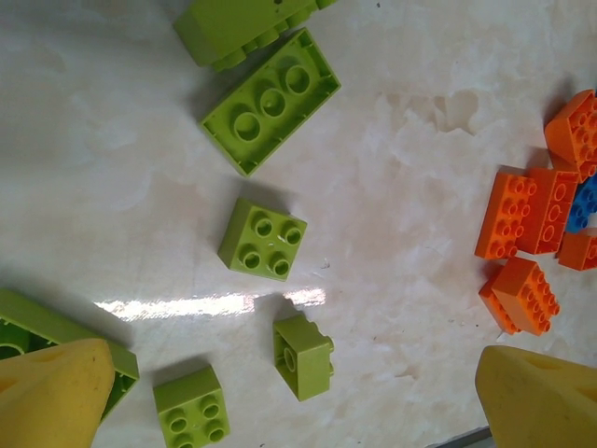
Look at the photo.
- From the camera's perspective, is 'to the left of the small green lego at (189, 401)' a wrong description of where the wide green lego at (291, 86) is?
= yes
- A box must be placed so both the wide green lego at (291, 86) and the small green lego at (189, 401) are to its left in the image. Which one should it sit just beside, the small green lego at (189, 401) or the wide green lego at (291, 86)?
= the wide green lego
